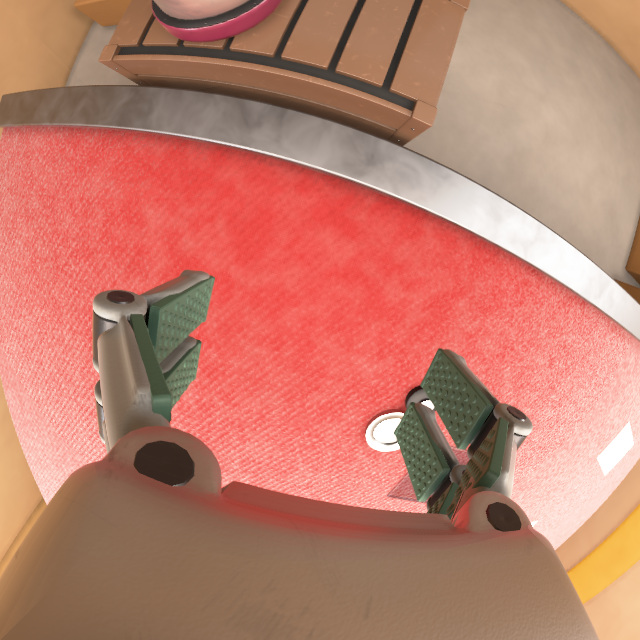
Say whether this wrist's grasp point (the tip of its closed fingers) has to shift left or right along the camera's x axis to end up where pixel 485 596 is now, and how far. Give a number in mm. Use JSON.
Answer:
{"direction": "right", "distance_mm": 23}

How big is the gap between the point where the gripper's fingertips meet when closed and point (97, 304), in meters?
0.087

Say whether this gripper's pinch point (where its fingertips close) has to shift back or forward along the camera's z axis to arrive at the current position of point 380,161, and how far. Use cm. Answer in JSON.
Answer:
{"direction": "forward", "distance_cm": 26.4}

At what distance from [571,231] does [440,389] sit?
5.577 feet

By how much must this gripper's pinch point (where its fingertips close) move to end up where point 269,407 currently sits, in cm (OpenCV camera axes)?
(-9.3, 14.5, 43.5)

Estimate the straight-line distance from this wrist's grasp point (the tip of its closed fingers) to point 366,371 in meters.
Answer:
0.425

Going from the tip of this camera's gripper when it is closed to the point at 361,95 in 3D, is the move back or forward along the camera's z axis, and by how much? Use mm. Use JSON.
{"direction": "forward", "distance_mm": 177}

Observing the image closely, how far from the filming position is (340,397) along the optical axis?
0.556m

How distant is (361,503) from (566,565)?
2.247 m

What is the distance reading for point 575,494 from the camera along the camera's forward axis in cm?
76.6

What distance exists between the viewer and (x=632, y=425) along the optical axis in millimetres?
662

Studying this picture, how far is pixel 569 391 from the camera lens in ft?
1.895

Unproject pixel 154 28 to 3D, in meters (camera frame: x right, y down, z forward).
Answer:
(-0.234, -0.413, 0.247)

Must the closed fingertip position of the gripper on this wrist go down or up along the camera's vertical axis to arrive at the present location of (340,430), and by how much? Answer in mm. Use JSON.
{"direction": "down", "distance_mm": 198}

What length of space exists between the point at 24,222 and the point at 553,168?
1956 millimetres

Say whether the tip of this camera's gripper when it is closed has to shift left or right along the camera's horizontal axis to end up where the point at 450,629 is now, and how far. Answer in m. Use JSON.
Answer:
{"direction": "right", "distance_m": 0.017}

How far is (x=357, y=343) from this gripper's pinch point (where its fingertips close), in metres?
0.397

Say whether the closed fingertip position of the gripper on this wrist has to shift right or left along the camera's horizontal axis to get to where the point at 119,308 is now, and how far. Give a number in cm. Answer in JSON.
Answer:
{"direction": "left", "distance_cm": 4.8}

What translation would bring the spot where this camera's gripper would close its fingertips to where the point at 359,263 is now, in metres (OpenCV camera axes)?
(0.064, -0.110, 0.345)

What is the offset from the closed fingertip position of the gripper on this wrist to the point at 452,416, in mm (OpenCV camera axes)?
(52, 14, -24)
